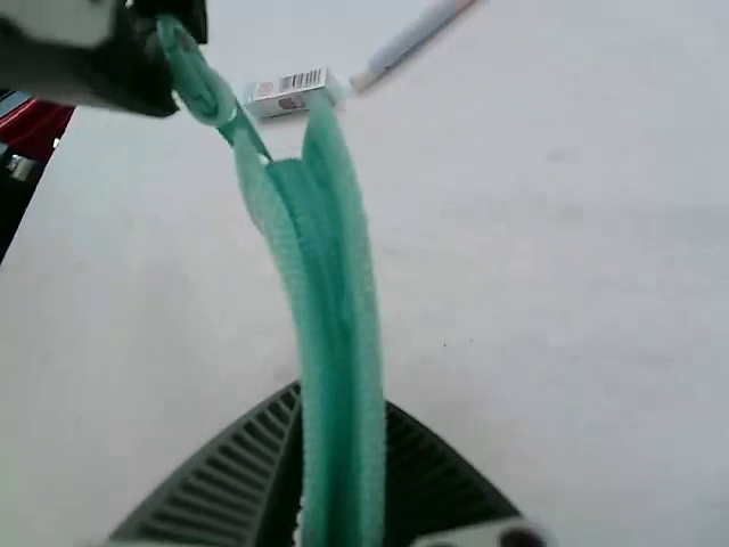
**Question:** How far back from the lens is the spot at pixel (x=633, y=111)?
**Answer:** Approx. 219 millimeters

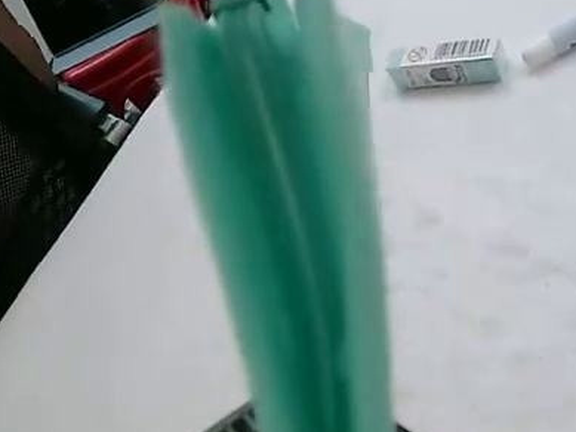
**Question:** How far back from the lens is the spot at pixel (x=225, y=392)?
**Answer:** Approx. 282 millimeters

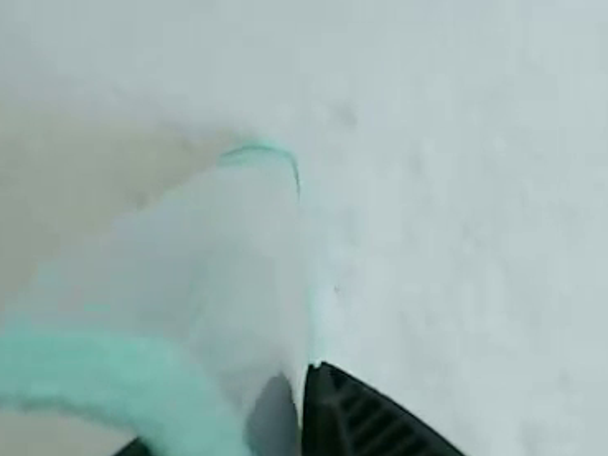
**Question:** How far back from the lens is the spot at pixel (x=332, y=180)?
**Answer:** Approx. 281 millimeters

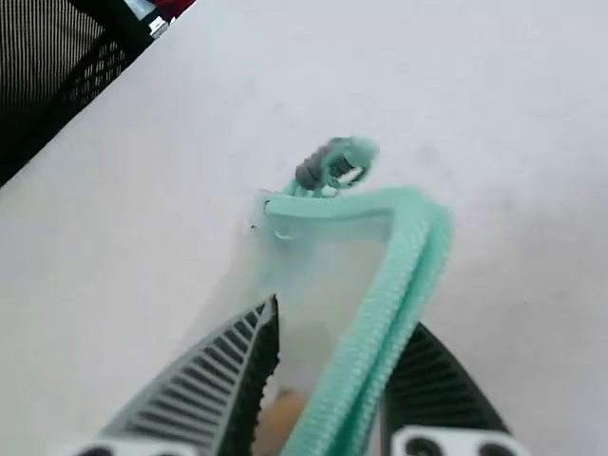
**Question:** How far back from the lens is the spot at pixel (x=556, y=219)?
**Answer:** Approx. 186 millimeters

